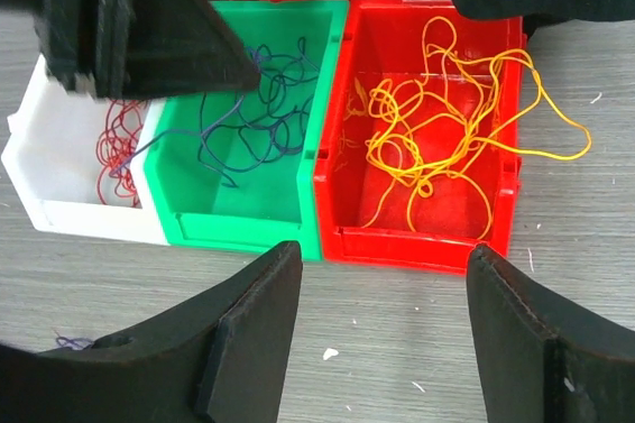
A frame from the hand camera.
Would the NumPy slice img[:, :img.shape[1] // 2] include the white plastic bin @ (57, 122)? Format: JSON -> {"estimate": "yes"}
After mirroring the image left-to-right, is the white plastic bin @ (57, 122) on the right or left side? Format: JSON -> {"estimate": "right"}
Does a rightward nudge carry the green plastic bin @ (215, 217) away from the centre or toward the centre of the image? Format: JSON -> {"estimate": "toward the centre"}
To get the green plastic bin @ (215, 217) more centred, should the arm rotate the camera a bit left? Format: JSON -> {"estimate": "yes"}
